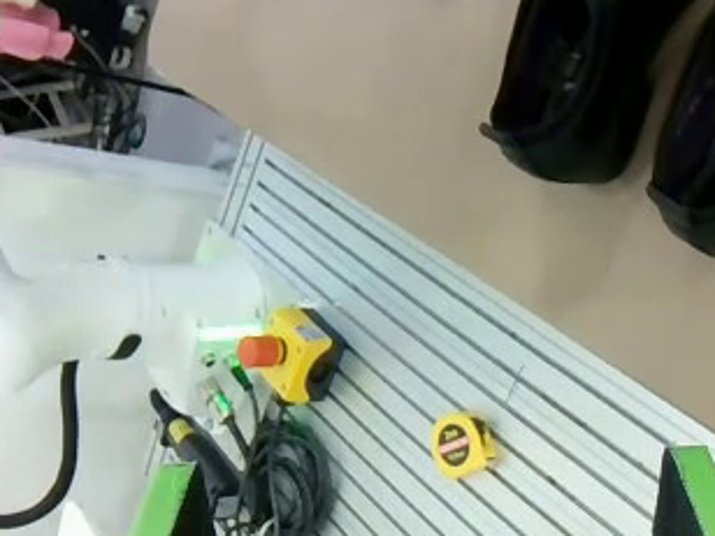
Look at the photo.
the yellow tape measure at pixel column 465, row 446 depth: 754 millimeters.
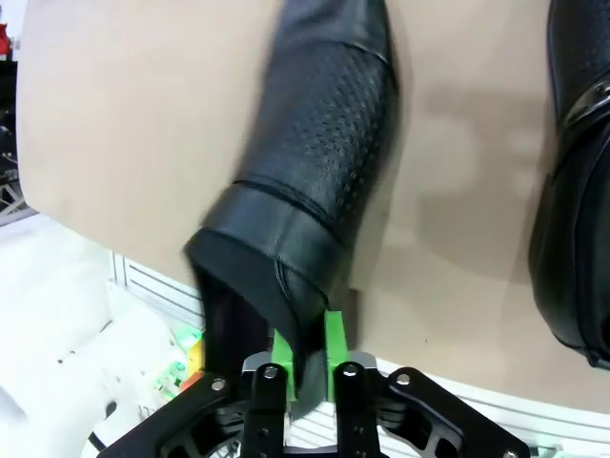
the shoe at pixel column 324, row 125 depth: 151 millimeters.
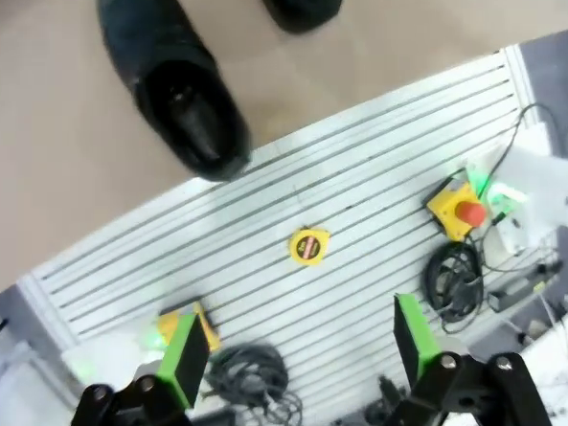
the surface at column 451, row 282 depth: 592 millimeters.
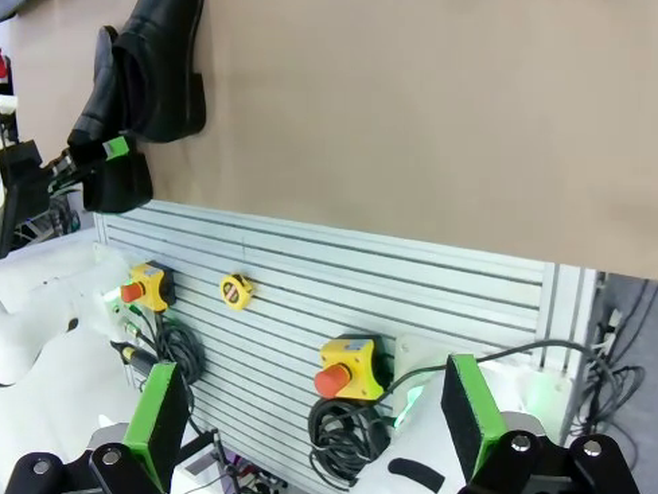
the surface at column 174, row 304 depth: 973 millimeters.
